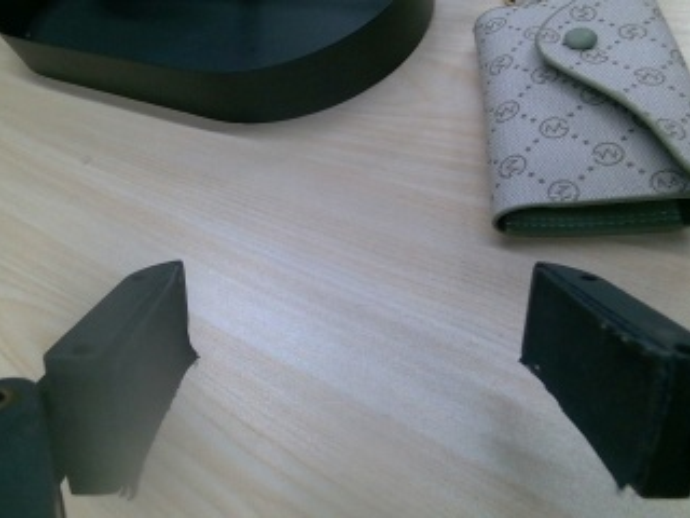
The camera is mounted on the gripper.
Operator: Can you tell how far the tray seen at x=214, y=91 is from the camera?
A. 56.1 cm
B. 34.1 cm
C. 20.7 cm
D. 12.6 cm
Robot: C.
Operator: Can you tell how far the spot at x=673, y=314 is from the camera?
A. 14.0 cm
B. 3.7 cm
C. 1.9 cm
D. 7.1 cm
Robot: A.
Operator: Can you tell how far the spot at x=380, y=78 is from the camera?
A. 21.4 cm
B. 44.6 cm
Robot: A.
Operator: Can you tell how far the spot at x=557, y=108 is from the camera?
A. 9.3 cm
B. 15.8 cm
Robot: B.
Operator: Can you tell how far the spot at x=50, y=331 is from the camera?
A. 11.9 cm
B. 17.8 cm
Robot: B.
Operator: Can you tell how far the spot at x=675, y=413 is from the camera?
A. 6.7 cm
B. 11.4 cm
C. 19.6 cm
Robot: A.
